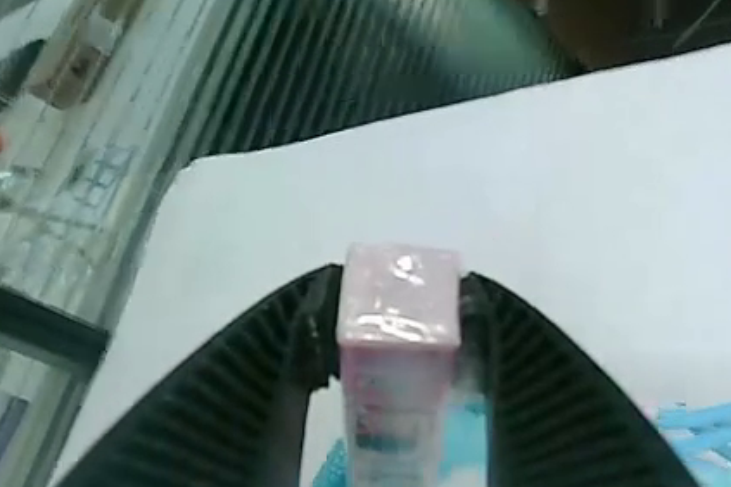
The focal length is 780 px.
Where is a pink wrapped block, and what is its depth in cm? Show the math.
Pixel: (401, 375)
Edge pixels: (339, 370), (455, 370)
Apparent span = 455 - 339 = 116 px
Real span ≈ 1.9 cm
Depth = focal length × real span / apparent span = 780 × 1.9 / 116 = 12.8 cm
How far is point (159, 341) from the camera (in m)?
0.62
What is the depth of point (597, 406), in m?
0.10
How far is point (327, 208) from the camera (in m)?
0.59
